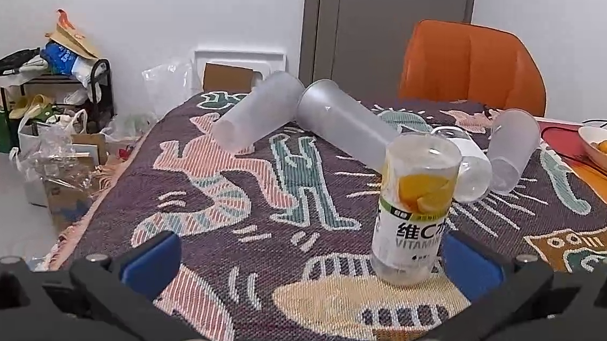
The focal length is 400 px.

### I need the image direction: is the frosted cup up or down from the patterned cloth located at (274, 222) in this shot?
Up

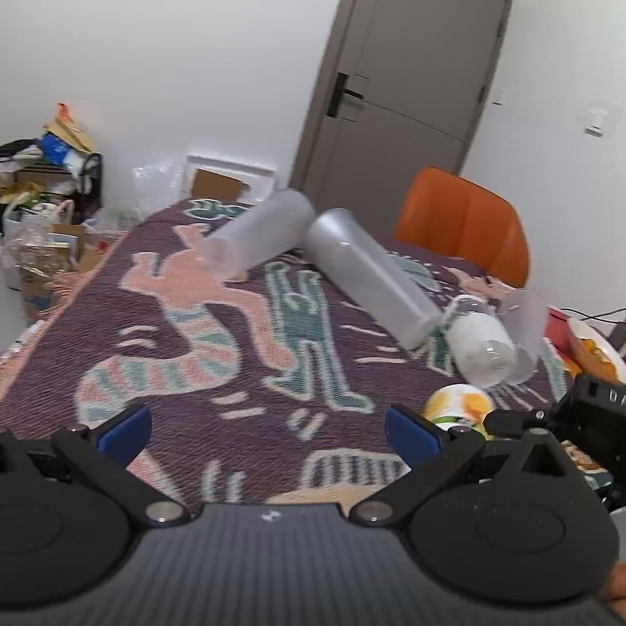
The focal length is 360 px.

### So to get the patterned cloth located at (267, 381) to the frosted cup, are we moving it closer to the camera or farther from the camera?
Farther

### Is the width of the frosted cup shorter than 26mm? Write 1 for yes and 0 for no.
0

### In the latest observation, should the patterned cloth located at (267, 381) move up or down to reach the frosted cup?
Up

